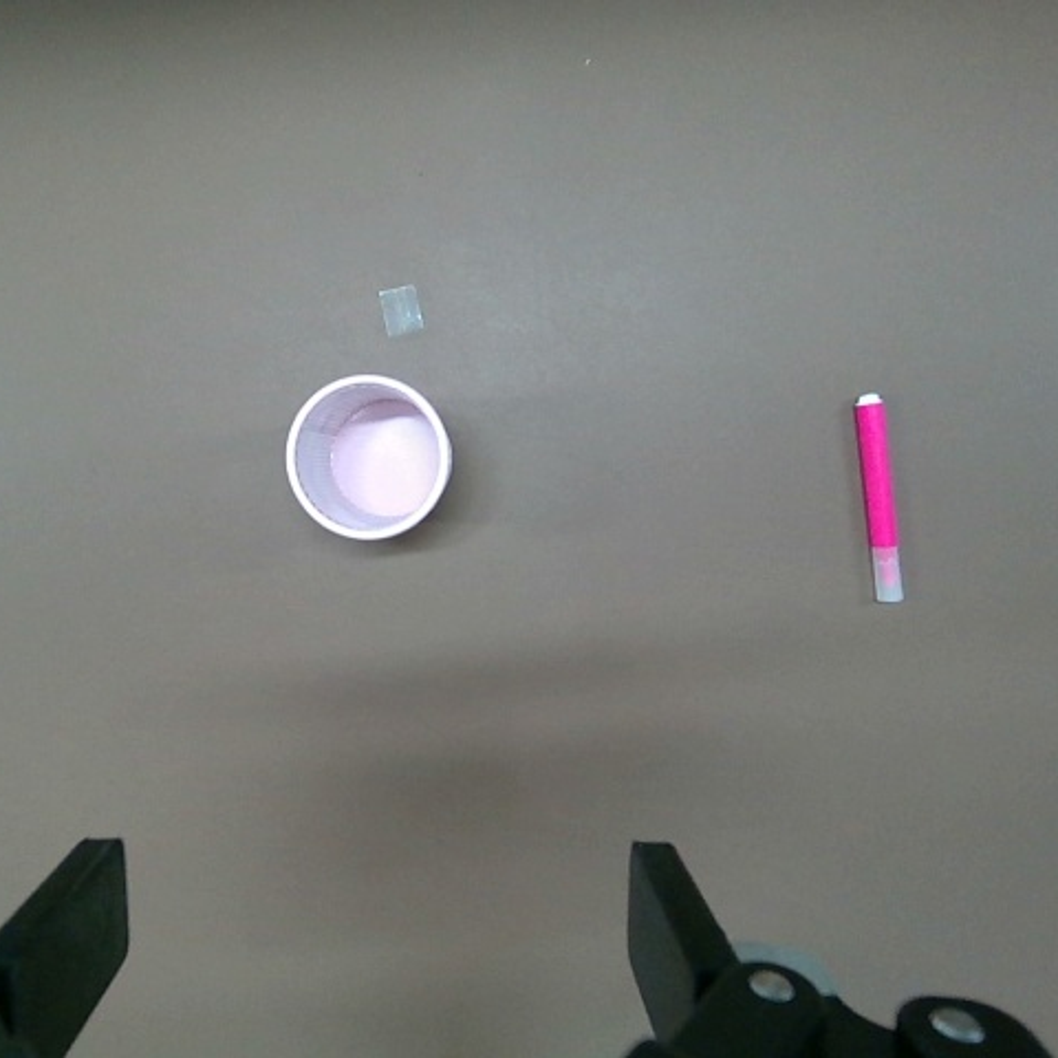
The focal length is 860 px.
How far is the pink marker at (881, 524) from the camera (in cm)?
54.1
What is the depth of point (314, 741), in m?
0.579
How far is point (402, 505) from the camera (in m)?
0.539
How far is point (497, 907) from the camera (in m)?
0.580
